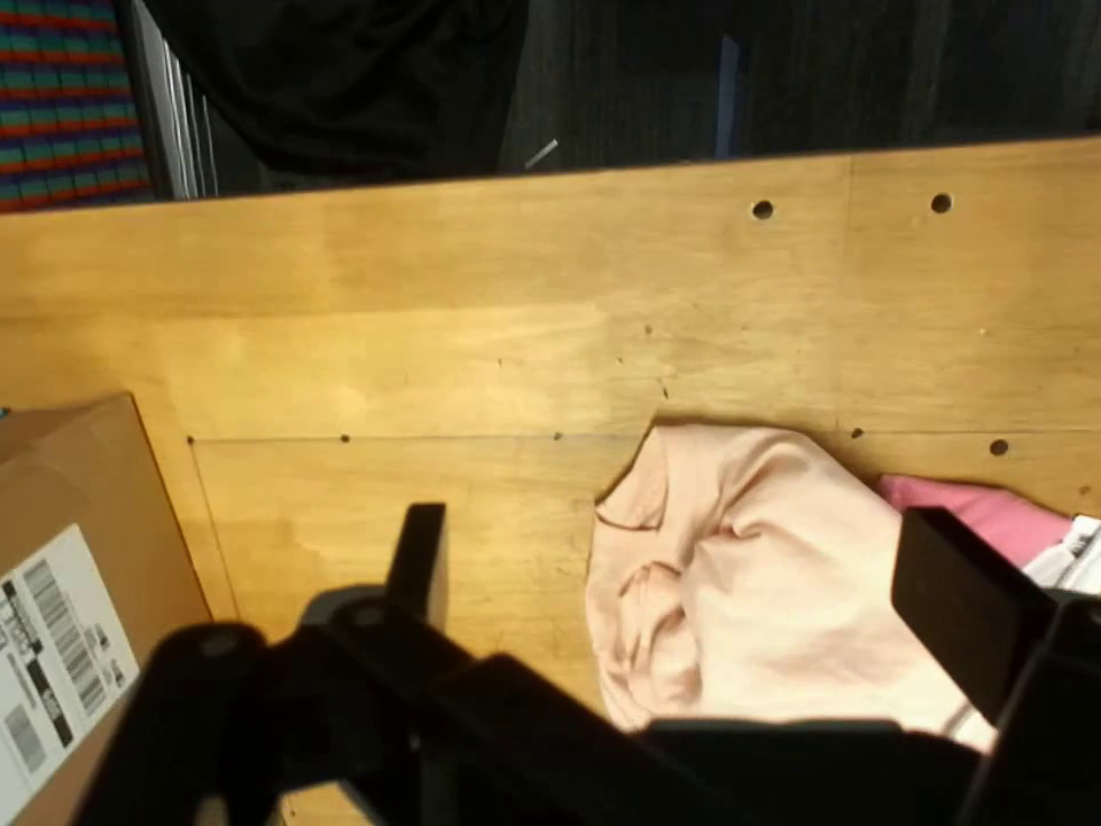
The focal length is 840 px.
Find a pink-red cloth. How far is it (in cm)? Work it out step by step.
Pixel: (1020, 526)
Endpoints: (895, 475), (1050, 546)
Apparent size = sqrt((1050 - 895)**2 + (546 - 475)**2) = 170 px
True size ~ 8.4 cm
Depth = focal length * true size / apparent size = 840 * 8.4 / 170 = 41.5 cm
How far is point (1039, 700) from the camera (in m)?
0.091
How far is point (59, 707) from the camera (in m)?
0.429
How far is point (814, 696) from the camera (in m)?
0.417
